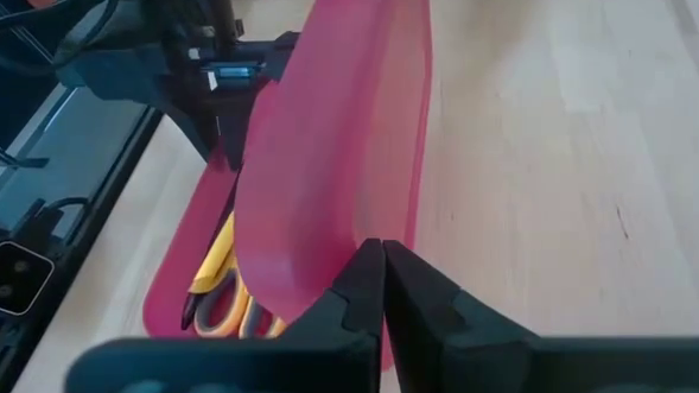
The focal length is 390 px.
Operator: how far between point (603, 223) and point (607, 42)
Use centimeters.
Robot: 17.8 cm.
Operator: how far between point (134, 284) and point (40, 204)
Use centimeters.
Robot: 10.1 cm.
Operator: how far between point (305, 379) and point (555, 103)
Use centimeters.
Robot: 31.8 cm.
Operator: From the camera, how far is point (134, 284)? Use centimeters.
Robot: 28.5 cm.
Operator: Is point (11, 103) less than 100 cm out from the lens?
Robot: No.
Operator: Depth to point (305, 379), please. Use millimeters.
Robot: 35 mm.
